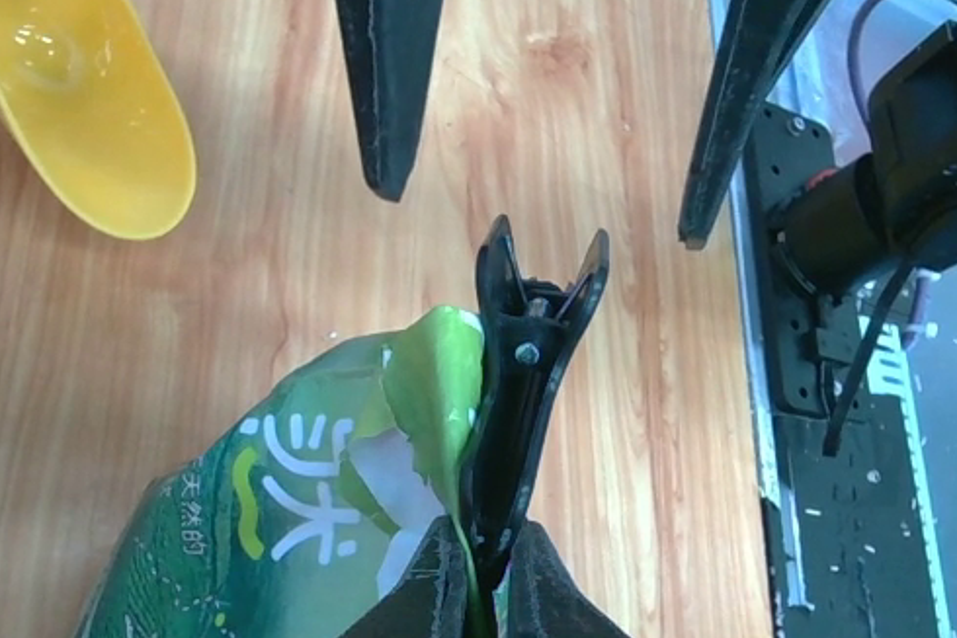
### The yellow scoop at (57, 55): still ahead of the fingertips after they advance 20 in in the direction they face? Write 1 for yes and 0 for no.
0

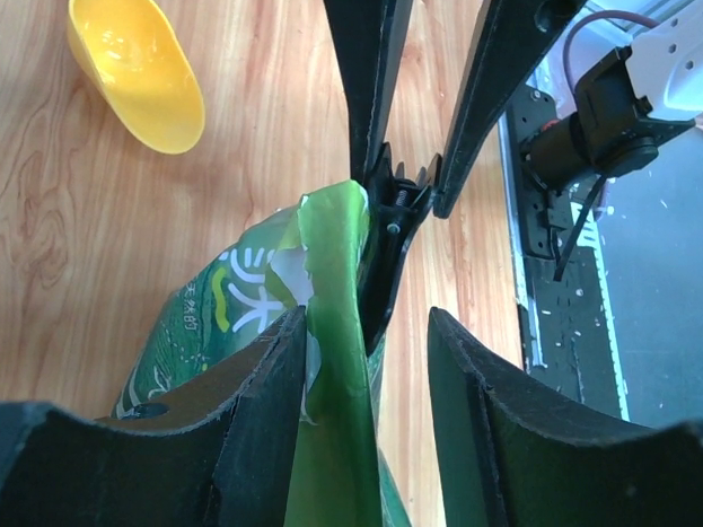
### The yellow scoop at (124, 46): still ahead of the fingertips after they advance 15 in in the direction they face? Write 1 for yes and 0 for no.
0

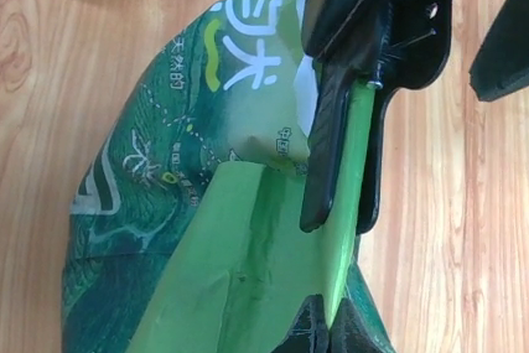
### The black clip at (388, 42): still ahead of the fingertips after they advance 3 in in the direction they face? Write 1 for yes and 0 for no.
0

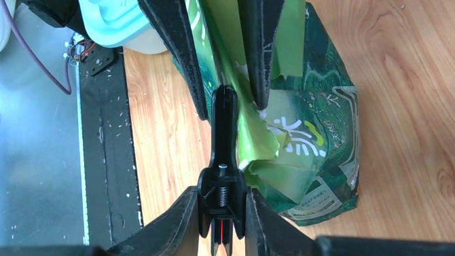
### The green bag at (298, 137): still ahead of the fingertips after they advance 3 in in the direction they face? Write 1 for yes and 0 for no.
0

